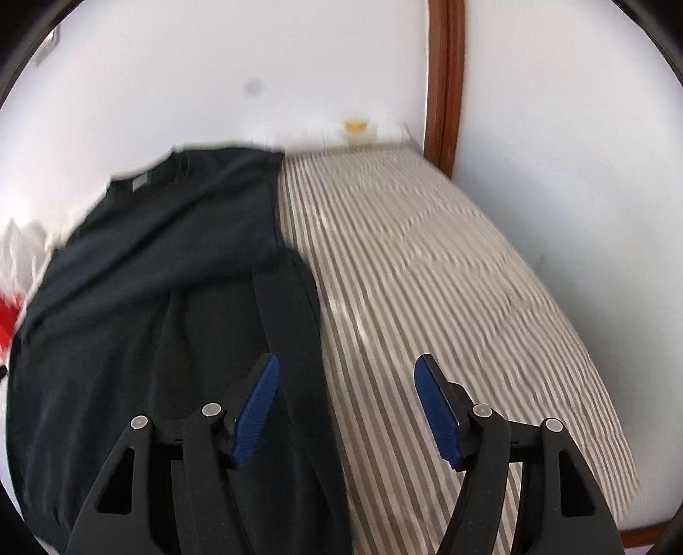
Q: If I drew a straight line from pixel <303, 89> to pixel <249, 442>, how long would it be? Answer in m.
A: Straight line: 0.510 m.
Q: From where this photo was taken, how far away is pixel <200, 173>? Answer in m.
A: Looks like 0.347 m.
Q: From this vantage point, how far off is pixel <303, 89>? Answer in m.
A: Around 0.370 m.
